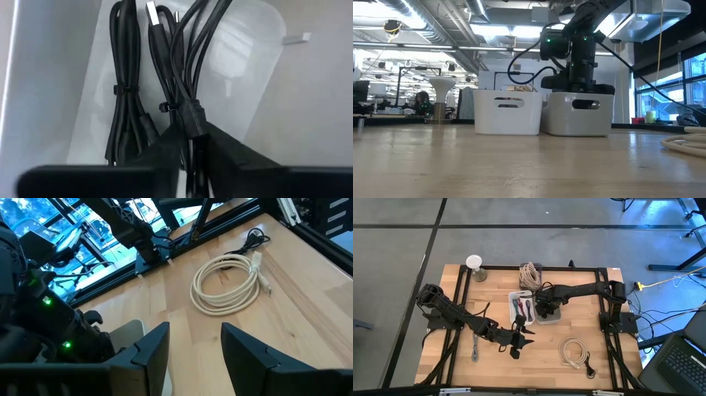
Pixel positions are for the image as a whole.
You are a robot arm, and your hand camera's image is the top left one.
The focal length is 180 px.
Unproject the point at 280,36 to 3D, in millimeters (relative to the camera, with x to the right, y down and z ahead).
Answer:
(67, -40, 114)

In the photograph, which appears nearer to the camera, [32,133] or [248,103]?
[32,133]

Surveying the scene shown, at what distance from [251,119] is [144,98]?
77mm

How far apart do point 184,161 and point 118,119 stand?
0.160ft

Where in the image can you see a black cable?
[187,82]

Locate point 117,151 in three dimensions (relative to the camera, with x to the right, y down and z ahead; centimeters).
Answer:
(-3.8, 3.4, 11.5)

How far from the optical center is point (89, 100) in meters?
0.129

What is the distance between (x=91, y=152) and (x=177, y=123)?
0.082m

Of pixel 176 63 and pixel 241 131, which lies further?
pixel 241 131

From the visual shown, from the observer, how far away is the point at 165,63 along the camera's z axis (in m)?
0.106

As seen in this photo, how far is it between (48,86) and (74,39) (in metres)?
0.030

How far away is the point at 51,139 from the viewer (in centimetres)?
11.5

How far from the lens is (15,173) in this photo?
0.327 feet

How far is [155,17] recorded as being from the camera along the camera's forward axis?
10.2cm

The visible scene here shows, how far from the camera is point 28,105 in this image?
9.0cm

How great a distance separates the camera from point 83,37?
0.346 feet

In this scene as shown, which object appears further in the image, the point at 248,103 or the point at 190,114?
the point at 248,103

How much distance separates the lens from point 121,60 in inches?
4.08
